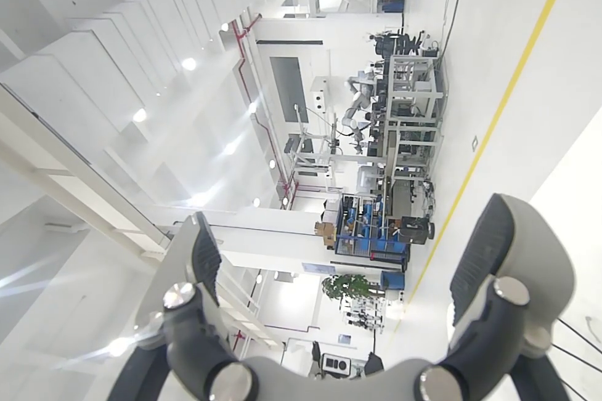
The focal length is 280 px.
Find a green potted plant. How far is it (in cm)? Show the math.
Position in the image: (345, 286)
Opposite edges: (322, 289), (371, 284)
Size in the image = √((371 − 322)² + (289 − 284)²) = 49 px
True size ≈ 111.0 cm
Distance from the camera = focal length × true size / size in the image = 280 × 111.0 / 49 = 634.3 cm
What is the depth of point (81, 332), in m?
4.890
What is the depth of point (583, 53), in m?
1.361
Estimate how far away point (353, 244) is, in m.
5.721
